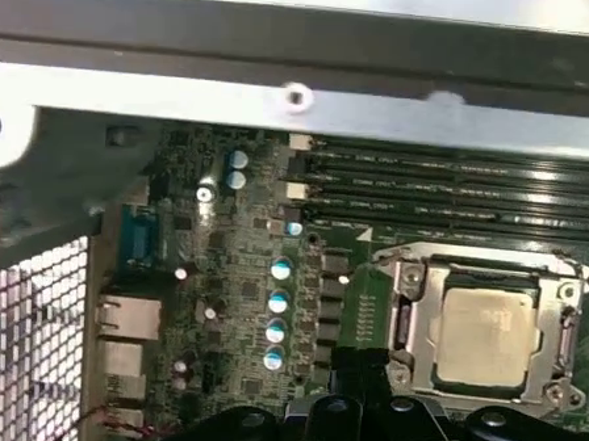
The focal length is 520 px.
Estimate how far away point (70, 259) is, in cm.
18.6
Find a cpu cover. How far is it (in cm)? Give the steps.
Position in the image: (552, 326)
Edges: (389, 322), (574, 337)
Span in the image = √((574 - 389)² + (337 - 322)²) = 186 px
Physical span ≈ 8.1 cm
Depth = focal length · physical span / span in the image = 520 · 8.1 / 186 = 22.6 cm
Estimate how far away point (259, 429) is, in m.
0.106
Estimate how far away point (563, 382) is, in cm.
23.1
